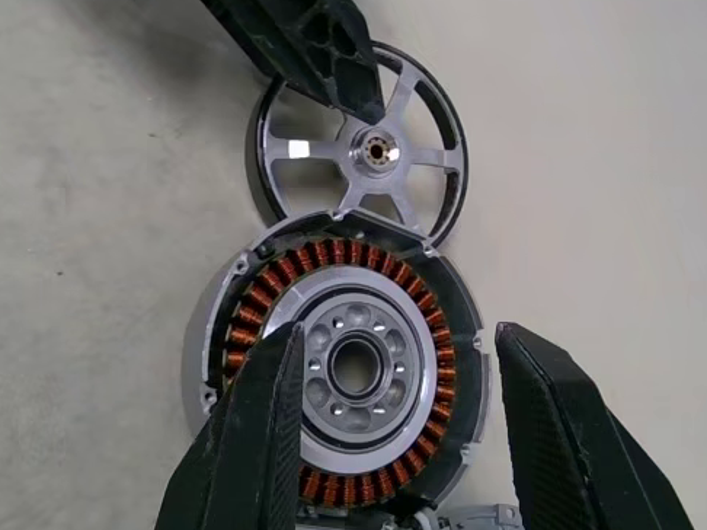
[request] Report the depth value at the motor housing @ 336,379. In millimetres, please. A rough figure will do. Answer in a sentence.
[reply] The motor housing @ 336,379 sits about 149 mm away.
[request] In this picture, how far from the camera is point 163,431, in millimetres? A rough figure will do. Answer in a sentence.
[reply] I'd say 144 mm.
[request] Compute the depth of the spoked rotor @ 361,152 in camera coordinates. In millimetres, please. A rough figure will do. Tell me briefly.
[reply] 173 mm, roughly.
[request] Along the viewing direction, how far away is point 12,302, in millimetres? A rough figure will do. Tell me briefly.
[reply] 134 mm.
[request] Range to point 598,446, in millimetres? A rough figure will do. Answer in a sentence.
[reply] I'd say 72 mm.
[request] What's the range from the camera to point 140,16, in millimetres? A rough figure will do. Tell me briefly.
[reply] About 167 mm from the camera.
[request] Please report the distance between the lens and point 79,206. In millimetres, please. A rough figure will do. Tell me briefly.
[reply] 147 mm from the camera.
